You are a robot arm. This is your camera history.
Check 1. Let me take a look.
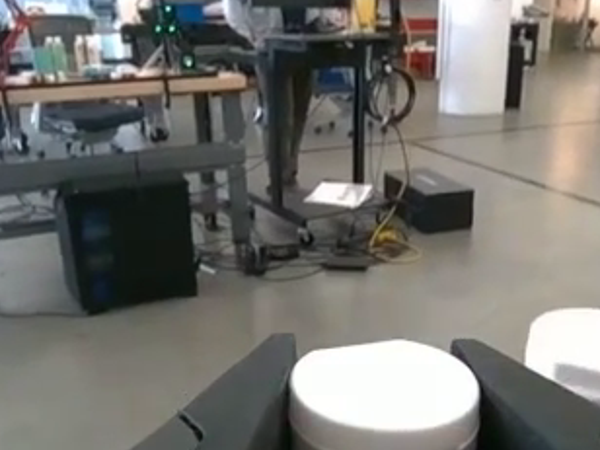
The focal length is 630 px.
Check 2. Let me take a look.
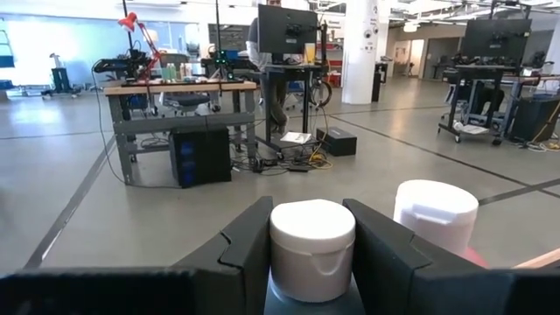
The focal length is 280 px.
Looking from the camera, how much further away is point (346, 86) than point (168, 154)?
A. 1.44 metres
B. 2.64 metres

B

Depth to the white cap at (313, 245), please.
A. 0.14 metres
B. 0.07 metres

B

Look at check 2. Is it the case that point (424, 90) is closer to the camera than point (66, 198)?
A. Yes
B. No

B

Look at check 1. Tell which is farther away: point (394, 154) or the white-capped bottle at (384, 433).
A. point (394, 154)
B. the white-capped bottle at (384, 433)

A

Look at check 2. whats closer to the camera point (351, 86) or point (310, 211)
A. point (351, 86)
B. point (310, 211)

B

